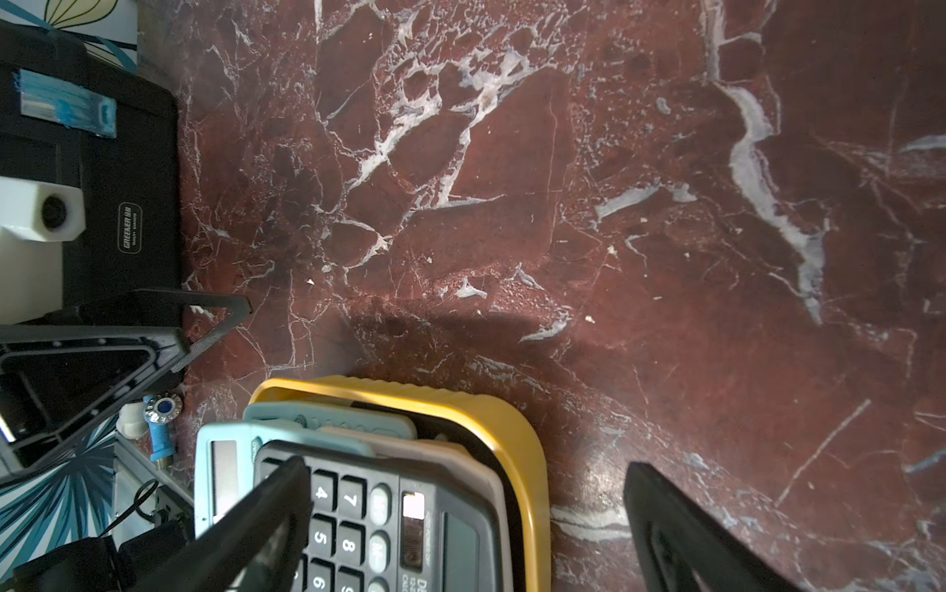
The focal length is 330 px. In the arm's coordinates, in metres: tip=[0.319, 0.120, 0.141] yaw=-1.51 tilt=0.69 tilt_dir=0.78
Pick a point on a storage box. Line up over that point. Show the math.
Storage box: pixel (512, 436)
Where the gripper would land: (565, 385)
Offset right in the picture ≈ -0.018 m
Offset up in the picture ≈ -0.018 m
Picture right, in the arm's axes = (cos(yaw), sin(yaw)) = (cos(-1.51), sin(-1.51)) = (0.061, -0.998)
Picture up, in the arm's axes = (-sin(yaw), cos(yaw)) = (0.998, 0.061)
Move = offset right · picture right + offset up · picture up = -0.018 · (0.061, -0.998) + (-0.018) · (0.998, 0.061) = (-0.019, 0.017) m
New position = tip + move = (0.319, 0.120) + (-0.019, 0.017) = (0.300, 0.137) m
Distance to move = √((-0.019)² + 0.017²) = 0.025 m
Lined up before moving (within 0.02 m)? 0.025 ≥ 0.02, so no
